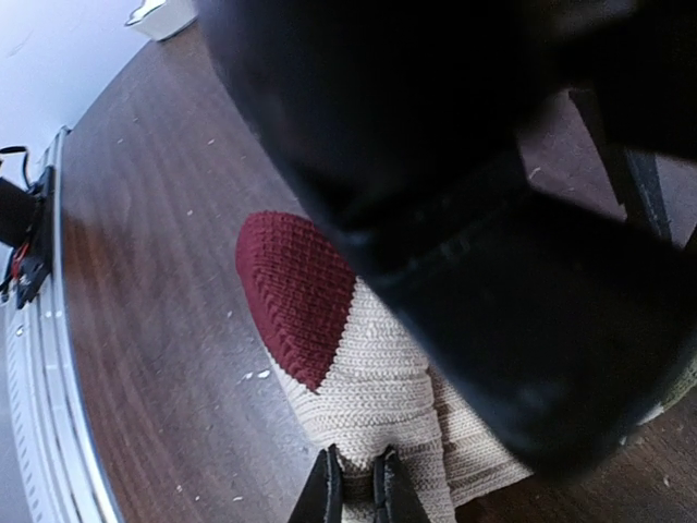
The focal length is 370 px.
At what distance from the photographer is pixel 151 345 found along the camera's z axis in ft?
0.506

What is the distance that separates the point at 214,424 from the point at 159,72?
28.8 cm

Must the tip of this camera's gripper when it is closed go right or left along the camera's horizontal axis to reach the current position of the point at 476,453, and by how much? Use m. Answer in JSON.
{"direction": "right", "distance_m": 0.031}

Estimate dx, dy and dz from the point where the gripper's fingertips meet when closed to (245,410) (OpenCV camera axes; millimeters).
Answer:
(-42, 1, 33)

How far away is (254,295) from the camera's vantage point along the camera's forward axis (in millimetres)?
93

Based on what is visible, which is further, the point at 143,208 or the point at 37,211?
the point at 37,211

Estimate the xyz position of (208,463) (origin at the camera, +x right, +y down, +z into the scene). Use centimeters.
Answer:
(-5.7, 8.0, 12.3)

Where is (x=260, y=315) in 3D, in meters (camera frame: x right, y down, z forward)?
(-0.024, 0.014, 0.092)

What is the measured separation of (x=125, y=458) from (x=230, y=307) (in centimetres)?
10.1

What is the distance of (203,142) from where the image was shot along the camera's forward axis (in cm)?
19.0

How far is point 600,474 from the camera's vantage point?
0.076m

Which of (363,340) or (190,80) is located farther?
(190,80)

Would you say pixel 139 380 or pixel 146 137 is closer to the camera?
pixel 139 380

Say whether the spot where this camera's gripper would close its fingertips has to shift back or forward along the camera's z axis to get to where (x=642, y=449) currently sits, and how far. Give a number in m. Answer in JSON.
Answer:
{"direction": "back", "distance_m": 0.019}

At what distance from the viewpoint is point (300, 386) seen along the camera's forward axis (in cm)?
8.7

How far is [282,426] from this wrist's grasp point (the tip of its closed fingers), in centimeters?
3.6

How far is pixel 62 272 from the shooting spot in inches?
8.69

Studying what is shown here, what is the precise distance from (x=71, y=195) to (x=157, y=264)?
7.29 inches

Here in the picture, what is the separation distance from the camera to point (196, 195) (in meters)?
0.175

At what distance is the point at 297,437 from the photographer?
114 mm

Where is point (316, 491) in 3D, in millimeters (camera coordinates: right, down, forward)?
(-8, 49, 67)

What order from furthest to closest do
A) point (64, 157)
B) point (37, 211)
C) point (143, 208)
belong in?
point (64, 157), point (37, 211), point (143, 208)

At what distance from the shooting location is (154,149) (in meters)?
0.212

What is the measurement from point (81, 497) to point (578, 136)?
0.993 feet

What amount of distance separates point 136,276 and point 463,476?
179mm

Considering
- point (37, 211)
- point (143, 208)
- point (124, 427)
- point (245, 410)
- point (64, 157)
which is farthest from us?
point (64, 157)

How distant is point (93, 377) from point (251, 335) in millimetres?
122
